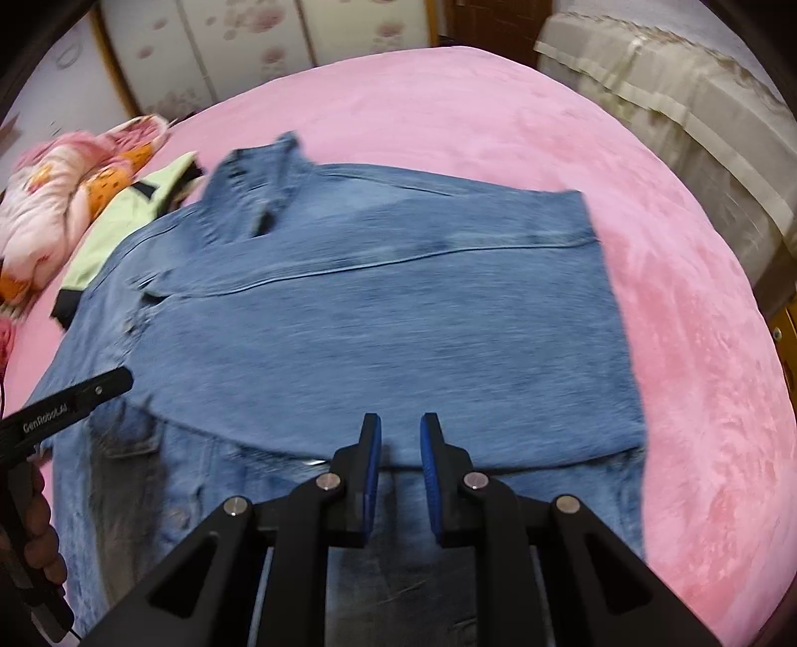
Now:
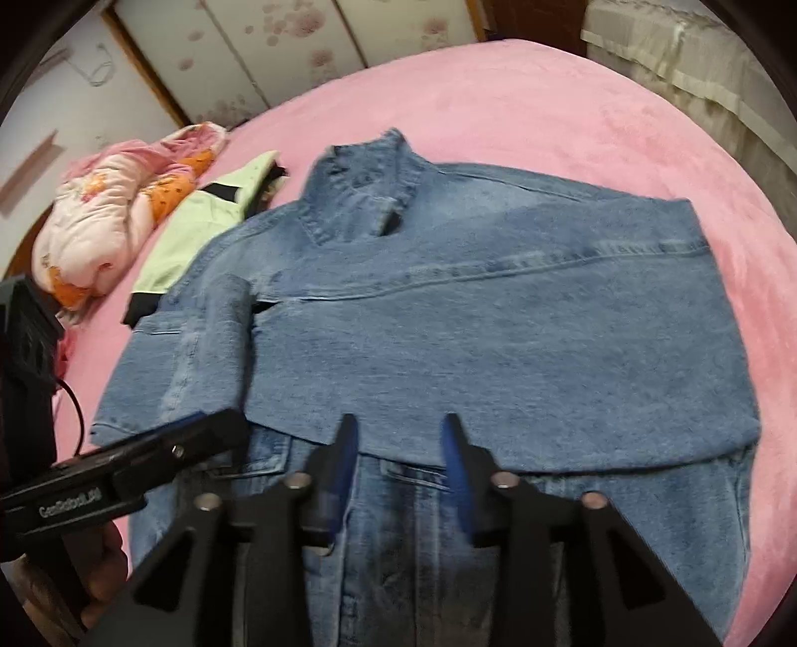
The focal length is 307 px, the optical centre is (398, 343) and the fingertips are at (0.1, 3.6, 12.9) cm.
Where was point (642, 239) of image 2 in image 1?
[511, 231]
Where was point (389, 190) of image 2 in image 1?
[271, 193]
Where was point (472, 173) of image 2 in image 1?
[349, 173]
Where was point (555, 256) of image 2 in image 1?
[406, 250]
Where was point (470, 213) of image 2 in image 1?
[334, 212]
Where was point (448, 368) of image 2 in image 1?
[283, 360]
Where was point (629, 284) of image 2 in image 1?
[482, 276]
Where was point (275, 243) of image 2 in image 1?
[175, 243]
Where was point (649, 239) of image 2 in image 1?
[520, 230]
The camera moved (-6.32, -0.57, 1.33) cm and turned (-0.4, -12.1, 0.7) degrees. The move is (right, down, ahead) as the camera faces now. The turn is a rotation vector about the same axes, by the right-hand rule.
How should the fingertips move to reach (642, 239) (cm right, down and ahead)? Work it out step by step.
Same point in image 1: (511, 231)
Lens distortion: too large to triangulate
Depth ≈ 16.4 cm
Right of the camera ≈ 18.3 cm
Down from the camera ≈ -7.8 cm
Offset = (right, down, depth) − fingertips = (18.3, -7.8, 16.4) − (0.1, 3.6, 12.9) = (18.2, -11.4, 3.5) cm
Would closing now pinch that exact spot? no
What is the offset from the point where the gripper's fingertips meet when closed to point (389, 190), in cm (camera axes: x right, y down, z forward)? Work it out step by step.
Same point in image 1: (271, 193)
Lens distortion: too large to triangulate
Depth ≈ 26.6 cm
Right of the camera ≈ -0.8 cm
Down from the camera ≈ -14.6 cm
Offset = (right, down, depth) − fingertips = (-0.8, -14.6, 26.6) − (0.1, 3.6, 12.9) = (-0.9, -18.2, 13.7) cm
Would closing now pinch that exact spot? no
